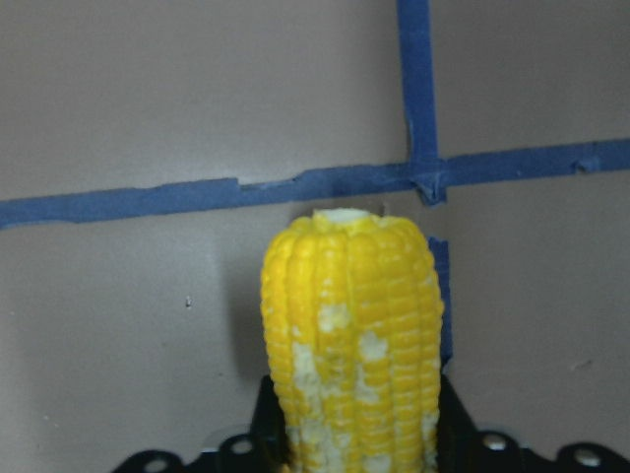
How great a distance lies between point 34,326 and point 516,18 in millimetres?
192

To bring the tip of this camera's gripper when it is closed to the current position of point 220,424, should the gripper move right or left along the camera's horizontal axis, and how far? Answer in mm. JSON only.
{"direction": "left", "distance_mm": 48}

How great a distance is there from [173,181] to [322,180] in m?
0.050

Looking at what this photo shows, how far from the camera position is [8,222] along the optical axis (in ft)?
0.506

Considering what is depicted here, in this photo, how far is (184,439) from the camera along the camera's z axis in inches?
6.64

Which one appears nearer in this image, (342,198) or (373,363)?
(373,363)

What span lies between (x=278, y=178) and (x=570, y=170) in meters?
0.097

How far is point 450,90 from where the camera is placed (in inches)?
5.80

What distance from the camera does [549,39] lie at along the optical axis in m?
0.145

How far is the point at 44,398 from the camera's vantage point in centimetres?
16.6

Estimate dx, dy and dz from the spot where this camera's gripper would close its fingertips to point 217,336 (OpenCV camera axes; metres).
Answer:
(-0.048, -0.023, 0.002)

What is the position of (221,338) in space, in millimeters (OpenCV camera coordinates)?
(-34, 35, 162)

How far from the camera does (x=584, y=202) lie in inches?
6.06

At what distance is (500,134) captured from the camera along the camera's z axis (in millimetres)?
150

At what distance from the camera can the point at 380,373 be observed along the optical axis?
0.378ft

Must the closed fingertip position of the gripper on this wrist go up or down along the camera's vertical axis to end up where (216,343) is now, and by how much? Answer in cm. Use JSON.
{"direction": "up", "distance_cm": 2.0}

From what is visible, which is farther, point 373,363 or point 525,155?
point 525,155

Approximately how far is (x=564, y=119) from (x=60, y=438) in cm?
21.0

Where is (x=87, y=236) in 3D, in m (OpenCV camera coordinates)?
(-0.078, 0.000, 0.155)

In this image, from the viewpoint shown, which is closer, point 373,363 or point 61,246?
point 373,363

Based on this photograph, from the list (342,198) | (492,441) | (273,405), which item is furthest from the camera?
(342,198)

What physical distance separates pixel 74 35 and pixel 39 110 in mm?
27

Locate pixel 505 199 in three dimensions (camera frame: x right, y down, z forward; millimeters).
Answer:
(63, -13, 154)

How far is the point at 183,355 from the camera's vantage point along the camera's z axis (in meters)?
0.163

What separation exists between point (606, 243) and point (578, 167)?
2.9cm

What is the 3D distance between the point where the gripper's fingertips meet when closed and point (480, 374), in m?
0.047

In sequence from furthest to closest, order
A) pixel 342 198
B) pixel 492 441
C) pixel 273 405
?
1. pixel 342 198
2. pixel 273 405
3. pixel 492 441
